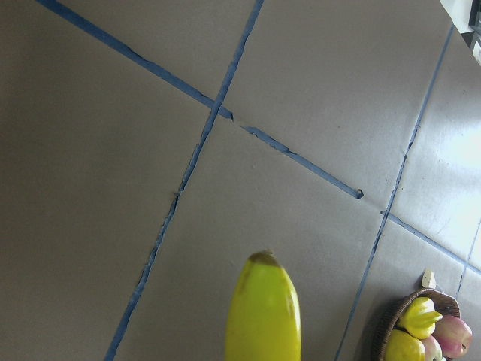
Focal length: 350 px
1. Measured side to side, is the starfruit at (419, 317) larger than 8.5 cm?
no
